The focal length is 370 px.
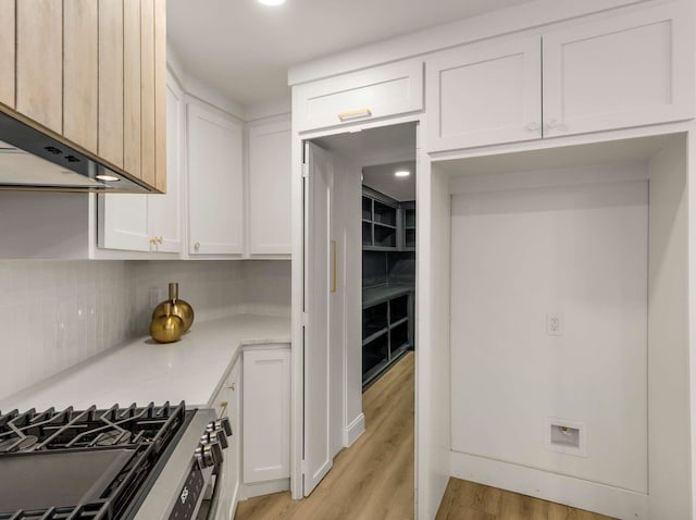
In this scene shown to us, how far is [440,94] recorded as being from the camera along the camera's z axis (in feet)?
5.54

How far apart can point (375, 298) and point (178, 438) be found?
2942mm

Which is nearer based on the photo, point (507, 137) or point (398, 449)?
point (507, 137)

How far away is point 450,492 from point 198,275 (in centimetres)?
212

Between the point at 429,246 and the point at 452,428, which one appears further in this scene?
the point at 452,428

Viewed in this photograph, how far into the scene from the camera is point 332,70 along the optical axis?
192 cm

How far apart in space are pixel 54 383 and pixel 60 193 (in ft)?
2.46

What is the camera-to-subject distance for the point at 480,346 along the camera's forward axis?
221 centimetres

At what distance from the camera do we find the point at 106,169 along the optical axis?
0.82 metres

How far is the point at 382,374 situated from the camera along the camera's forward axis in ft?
13.6

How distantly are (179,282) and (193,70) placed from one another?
132cm

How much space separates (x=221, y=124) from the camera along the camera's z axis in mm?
2369

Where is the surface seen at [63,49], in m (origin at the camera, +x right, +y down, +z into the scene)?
(-0.45, -0.33, 0.59)

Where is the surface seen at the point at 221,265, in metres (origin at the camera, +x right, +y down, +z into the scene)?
(-0.97, 0.05, 2.85)

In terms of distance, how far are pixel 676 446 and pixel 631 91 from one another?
144 cm

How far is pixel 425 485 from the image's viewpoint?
1.75 m

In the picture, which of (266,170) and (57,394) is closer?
(57,394)

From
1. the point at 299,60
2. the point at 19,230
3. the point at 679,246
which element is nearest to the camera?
the point at 19,230

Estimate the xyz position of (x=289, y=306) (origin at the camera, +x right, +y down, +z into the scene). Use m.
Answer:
(-0.44, 0.35, 2.84)

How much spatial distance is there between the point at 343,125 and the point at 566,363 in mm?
1736

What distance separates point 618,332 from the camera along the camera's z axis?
189 centimetres

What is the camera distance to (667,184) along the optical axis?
1.59 metres

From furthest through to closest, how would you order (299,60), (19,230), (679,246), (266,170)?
1. (266,170)
2. (299,60)
3. (679,246)
4. (19,230)
